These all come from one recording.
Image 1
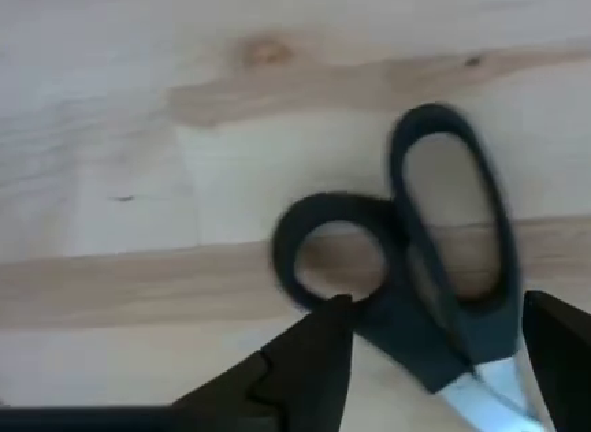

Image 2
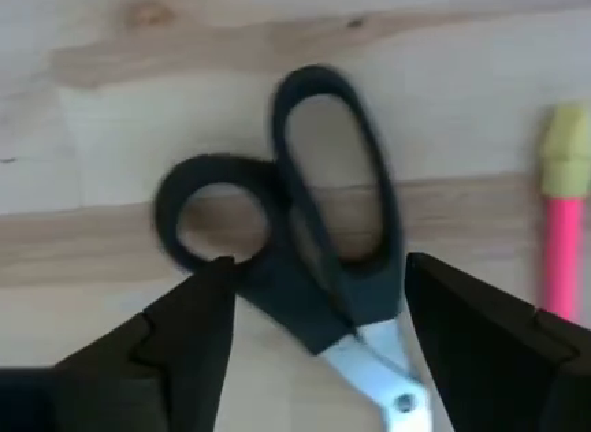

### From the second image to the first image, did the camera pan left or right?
left

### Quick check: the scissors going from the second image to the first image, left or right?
right

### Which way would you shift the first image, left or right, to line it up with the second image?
left

